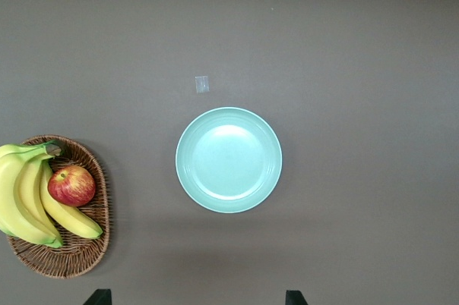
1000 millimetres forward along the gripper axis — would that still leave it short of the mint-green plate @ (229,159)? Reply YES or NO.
NO
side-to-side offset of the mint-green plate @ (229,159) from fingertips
1.3 inches to the right
